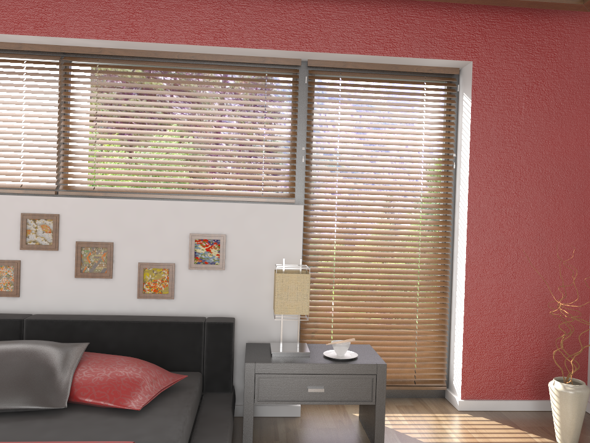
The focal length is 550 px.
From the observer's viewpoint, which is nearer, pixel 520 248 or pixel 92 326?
pixel 92 326

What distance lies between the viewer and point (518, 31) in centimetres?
328

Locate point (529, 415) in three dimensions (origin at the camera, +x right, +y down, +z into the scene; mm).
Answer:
(1394, 1150, 3241)

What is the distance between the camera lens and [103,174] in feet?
11.0

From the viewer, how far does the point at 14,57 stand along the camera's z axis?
3.28 metres

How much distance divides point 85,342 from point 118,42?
5.52 ft

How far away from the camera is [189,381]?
270 cm

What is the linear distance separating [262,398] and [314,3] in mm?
2218

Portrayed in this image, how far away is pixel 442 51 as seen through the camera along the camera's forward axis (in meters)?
3.25

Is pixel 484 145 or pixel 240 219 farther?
pixel 484 145

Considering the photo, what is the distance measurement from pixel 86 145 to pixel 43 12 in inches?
30.3

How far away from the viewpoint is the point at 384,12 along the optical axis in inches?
127

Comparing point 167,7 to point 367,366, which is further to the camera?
point 167,7

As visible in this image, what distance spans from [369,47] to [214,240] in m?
1.45

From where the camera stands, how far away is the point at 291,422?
119 inches

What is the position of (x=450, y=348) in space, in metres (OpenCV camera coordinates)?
(1.00, 0.81, 3.49)

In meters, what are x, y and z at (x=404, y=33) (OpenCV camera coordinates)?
(0.65, -1.12, 3.23)

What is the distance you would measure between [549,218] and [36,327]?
117 inches

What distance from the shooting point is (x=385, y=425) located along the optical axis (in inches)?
119

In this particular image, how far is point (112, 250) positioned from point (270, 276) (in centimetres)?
89

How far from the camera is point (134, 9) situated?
3115 mm

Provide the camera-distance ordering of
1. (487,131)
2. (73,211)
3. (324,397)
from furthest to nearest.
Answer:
(487,131)
(73,211)
(324,397)

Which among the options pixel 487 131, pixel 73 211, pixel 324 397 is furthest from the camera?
pixel 487 131
